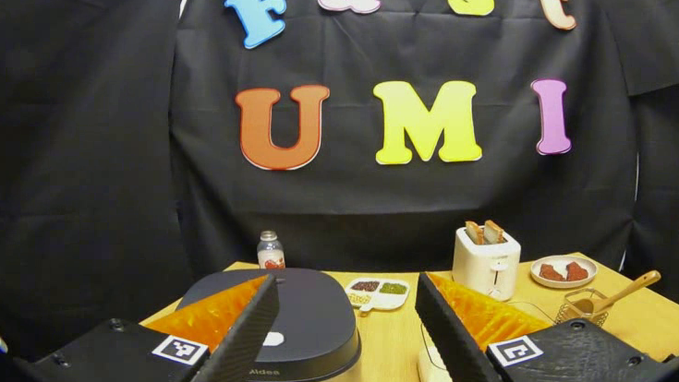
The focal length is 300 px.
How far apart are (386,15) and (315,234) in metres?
0.82

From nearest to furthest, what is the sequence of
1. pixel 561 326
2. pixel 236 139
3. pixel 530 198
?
pixel 561 326
pixel 530 198
pixel 236 139

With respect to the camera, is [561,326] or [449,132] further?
[449,132]

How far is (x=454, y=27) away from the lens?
0.75 meters

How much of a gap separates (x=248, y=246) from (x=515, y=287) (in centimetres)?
78.0

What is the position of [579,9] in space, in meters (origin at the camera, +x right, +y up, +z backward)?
(0.895, 0.723, -0.603)

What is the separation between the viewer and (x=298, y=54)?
32.84 inches

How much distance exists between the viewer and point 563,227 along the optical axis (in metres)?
0.71

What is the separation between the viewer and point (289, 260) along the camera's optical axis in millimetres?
880

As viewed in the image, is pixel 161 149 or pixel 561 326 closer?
pixel 561 326

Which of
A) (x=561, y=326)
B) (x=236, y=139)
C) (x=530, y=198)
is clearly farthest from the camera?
(x=236, y=139)

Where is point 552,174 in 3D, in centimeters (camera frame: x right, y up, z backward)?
(64.8, 3.2, -73.0)

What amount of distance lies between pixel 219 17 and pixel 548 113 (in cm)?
121.2

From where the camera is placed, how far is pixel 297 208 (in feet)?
2.81

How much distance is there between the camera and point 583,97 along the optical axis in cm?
66.8

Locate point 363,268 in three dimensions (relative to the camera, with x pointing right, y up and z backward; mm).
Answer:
(70, -268, -869)

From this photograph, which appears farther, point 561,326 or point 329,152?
point 329,152

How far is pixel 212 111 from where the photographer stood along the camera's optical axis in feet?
2.83

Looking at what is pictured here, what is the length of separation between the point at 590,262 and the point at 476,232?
0.38 meters

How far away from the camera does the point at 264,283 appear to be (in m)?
0.14

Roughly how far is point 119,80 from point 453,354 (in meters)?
1.01

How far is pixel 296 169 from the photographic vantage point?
85.7 centimetres

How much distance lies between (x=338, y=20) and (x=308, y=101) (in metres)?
0.33
